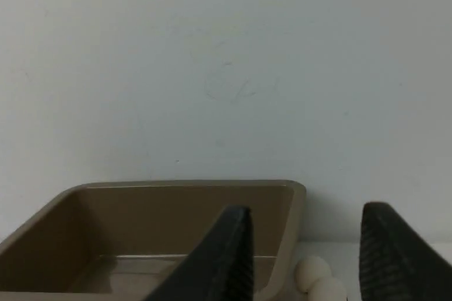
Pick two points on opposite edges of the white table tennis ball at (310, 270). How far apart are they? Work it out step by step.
True span: about 3.8 cm
Edge pixels: (295, 281), (325, 261)
Span in pixels = sqrt((325 - 295)^2 + (281 - 261)^2) = 36 px
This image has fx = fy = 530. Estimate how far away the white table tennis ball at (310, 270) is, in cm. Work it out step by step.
Distance from the camera = focal length * true span / span in pixels = 530 * 3.8 / 36 = 55.9 cm
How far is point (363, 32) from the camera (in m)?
0.574
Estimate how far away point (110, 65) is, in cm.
62.6
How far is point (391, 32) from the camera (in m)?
0.570
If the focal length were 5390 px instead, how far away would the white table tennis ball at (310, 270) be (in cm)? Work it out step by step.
Distance from the camera = focal length * true span / span in pixels = 5390 * 3.8 / 36 = 568.9 cm
